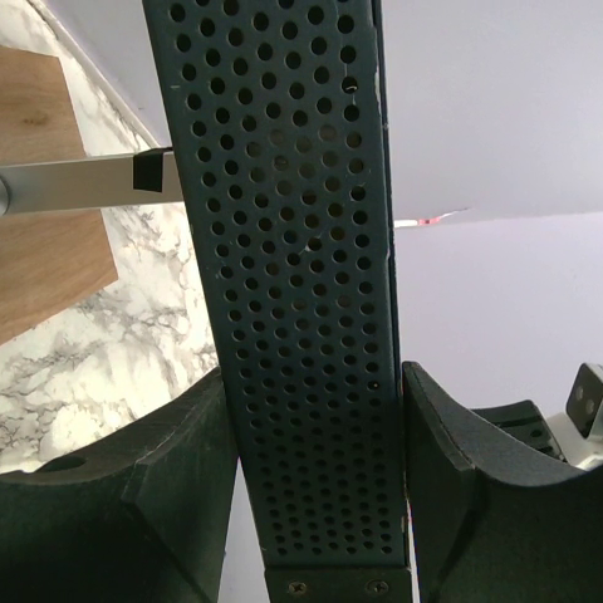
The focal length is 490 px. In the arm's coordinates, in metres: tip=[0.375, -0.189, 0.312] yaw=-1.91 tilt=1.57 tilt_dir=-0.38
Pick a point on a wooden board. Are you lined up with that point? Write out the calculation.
Wooden board: at (5, 112)
Where the gripper would land if it went straight down: left of the picture
Error right in the picture ≈ 0.049 m
Error up in the picture ≈ 0.292 m
Picture right, in the arm's axes = (cos(yaw), sin(yaw)) = (cos(-1.91), sin(-1.91)) = (-0.333, -0.943)
Picture up, in the arm's axes = (-sin(yaw), cos(yaw)) = (0.943, -0.333)
Move = error right × picture right + error up × picture up = 0.049 × (-0.333, -0.943) + 0.292 × (0.943, -0.333) = (0.259, -0.143) m
New position = tip + move = (0.375, -0.189) + (0.259, -0.143) = (0.634, -0.332) m
Distance to move = √(0.259² + (-0.143)²) = 0.296 m
Lined up (within 0.02 m)? 0.296 ≥ 0.02, so no
